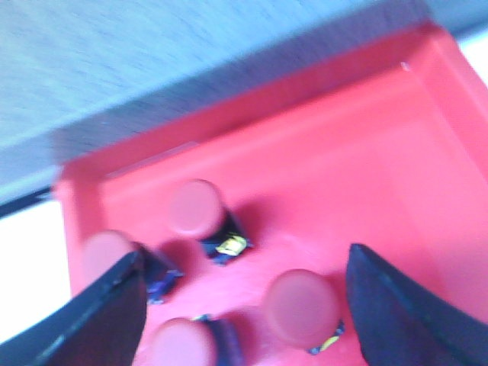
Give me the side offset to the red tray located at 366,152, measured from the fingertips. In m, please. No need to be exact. Close to 0.09 meters right.
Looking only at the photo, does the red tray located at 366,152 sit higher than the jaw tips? Yes.
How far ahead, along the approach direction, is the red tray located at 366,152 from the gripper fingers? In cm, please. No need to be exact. 18 centimeters.
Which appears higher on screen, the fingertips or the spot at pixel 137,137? In the image, the spot at pixel 137,137 appears higher than the fingertips.
